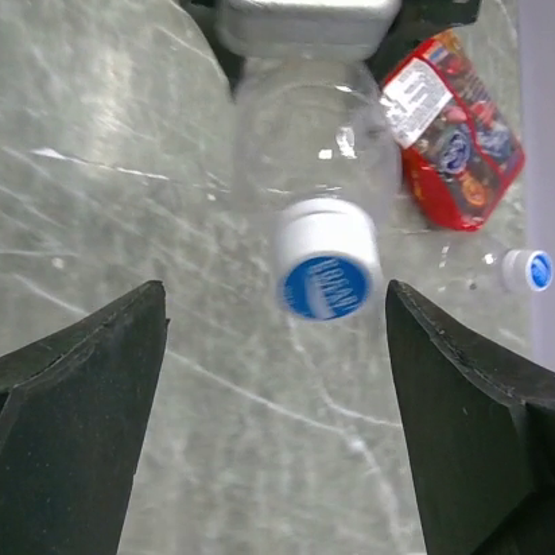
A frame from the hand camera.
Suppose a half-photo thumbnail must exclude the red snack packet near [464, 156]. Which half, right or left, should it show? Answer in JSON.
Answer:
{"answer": "left"}
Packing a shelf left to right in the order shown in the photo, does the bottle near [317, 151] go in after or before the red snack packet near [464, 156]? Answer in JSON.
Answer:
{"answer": "before"}
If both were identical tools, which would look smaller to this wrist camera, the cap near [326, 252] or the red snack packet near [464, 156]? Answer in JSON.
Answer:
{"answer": "the red snack packet"}
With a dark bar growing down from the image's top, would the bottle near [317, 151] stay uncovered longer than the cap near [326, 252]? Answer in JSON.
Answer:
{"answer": "no"}
